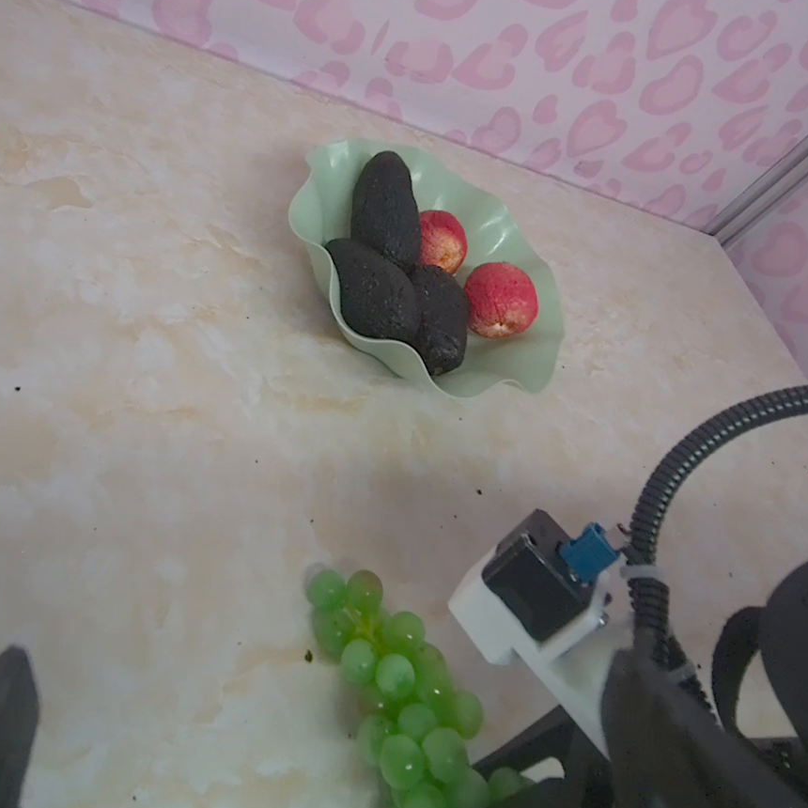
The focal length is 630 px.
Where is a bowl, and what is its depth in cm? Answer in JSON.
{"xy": [490, 238], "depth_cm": 53.0}
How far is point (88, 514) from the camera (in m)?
0.31
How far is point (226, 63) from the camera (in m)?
0.60
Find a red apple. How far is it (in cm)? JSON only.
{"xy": [503, 296], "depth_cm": 45.7}
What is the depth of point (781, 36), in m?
0.70
